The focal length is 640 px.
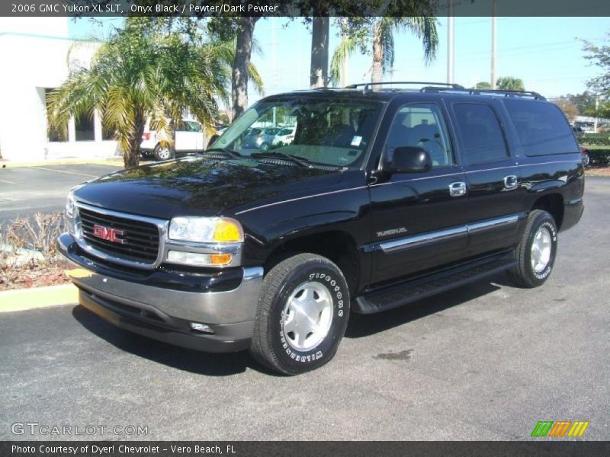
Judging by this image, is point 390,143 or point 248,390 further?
point 390,143

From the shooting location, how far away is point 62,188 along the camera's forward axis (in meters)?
16.2

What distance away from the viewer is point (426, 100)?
18.5 feet

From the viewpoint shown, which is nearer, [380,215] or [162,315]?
[162,315]

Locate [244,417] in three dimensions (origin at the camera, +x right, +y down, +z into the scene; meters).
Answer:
(-0.37, 1.15, 3.89)

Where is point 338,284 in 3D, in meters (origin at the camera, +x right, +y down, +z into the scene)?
(0.24, 0.41, 4.62)

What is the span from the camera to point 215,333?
4035mm

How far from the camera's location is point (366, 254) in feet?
15.9

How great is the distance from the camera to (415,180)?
207 inches

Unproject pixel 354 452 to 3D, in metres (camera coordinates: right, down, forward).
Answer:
(0.27, 1.23, 3.50)

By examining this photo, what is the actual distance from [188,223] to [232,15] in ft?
16.5

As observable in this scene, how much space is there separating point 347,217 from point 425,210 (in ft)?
3.17

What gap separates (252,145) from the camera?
566 centimetres

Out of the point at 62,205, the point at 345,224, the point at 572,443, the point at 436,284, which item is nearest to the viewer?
the point at 572,443

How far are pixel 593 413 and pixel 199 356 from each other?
9.04 feet

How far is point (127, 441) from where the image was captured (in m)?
3.57

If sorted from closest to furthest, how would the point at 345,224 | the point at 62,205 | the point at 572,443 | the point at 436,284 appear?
the point at 572,443 → the point at 345,224 → the point at 436,284 → the point at 62,205

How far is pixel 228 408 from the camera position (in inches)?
157

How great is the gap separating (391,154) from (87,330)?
2.93 metres

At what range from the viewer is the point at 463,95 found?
6145mm

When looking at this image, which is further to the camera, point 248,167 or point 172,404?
point 248,167

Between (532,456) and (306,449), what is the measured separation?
4.11 ft

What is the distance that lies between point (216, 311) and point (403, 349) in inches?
72.0
